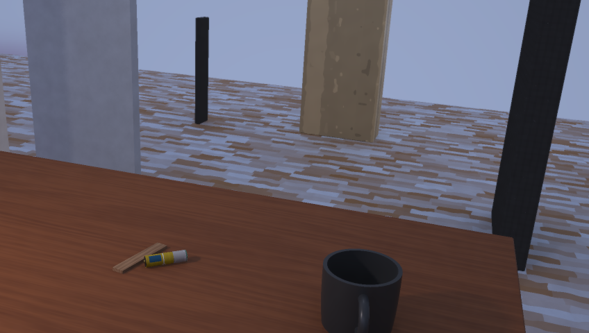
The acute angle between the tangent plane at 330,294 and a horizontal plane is 89°.
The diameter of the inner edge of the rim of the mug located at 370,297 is 0.072 metres.
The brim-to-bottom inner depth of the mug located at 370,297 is 0.058 metres.
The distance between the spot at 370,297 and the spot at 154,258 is 0.276 metres.
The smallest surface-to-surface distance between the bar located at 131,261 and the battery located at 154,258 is 0.005 metres.
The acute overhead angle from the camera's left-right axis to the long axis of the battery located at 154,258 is 25°.
